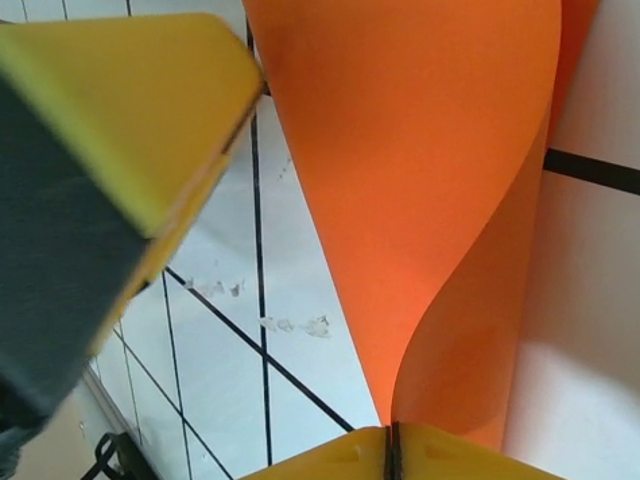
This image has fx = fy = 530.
Question: to point at the orange paper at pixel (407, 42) how must the gripper move in left right and up down
Answer: right 3mm, up 63mm

Question: Tell me the along-axis distance from the gripper's tips to the orange paper.
Answer: 51mm

